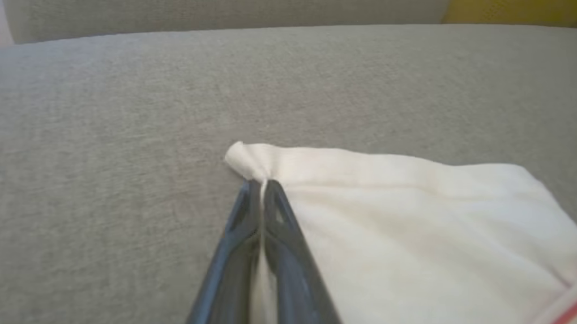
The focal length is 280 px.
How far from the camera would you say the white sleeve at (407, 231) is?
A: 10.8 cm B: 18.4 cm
A
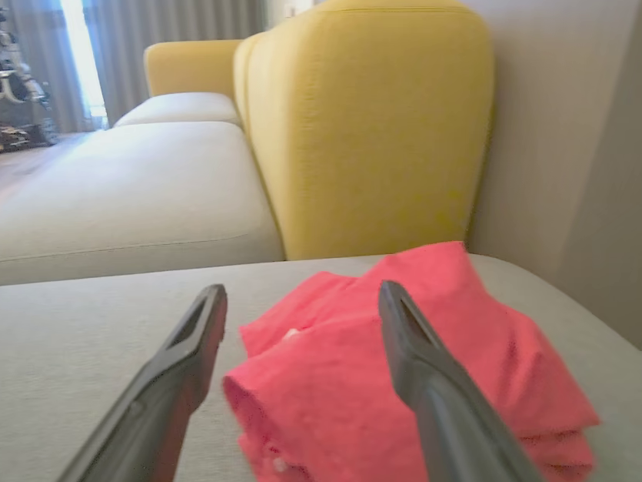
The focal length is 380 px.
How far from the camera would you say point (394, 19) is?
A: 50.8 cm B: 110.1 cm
A
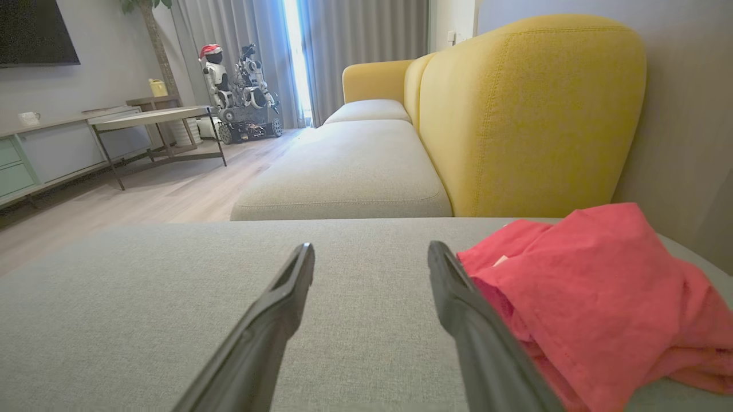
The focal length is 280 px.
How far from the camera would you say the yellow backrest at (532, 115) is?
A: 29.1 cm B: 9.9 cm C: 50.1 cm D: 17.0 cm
C
